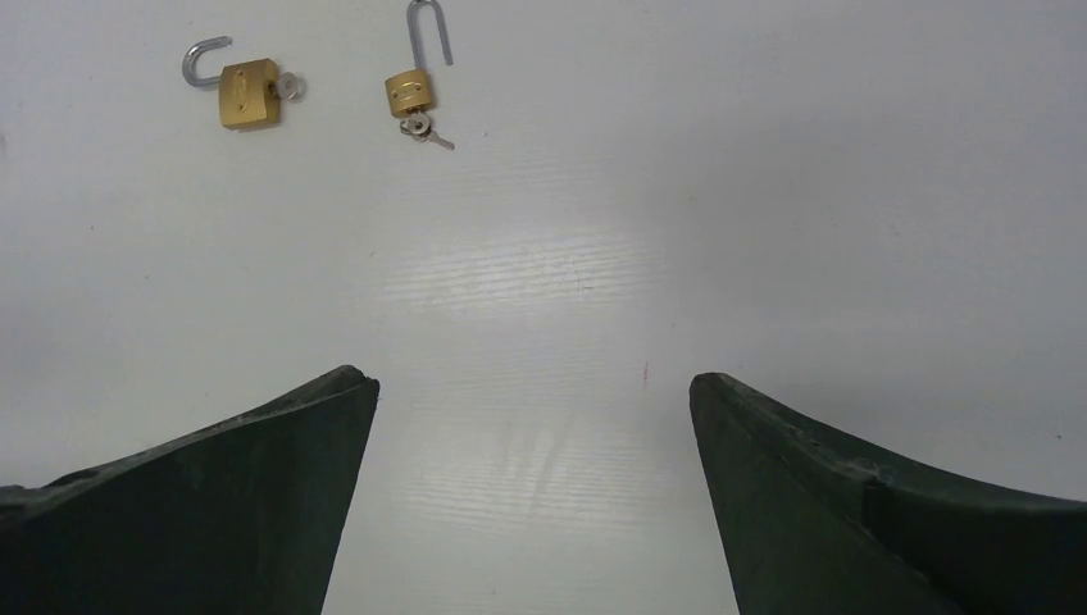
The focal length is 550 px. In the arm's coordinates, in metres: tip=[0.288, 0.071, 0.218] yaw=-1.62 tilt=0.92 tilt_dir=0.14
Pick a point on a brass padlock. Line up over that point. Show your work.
Brass padlock: pixel (250, 82)
Going straight down, the gripper lands at: (610, 341)
Offset right in the picture ≈ -0.260 m
Offset up in the picture ≈ 0.183 m
Picture right, in the arm's axes = (cos(yaw), sin(yaw)) = (cos(-1.62), sin(-1.62)) = (-0.049, -0.999)
Picture up, in the arm's axes = (-sin(yaw), cos(yaw)) = (0.999, -0.049)
Move = offset right · picture right + offset up · picture up = -0.260 · (-0.049, -0.999) + 0.183 · (0.999, -0.049) = (0.196, 0.251) m
New position = tip + move = (0.288, 0.071) + (0.196, 0.251) = (0.484, 0.322) m
Length of the move = √(0.196² + 0.251²) = 0.318 m
Lined up already (within 0.02 m)? 0.318 ≥ 0.02, so no
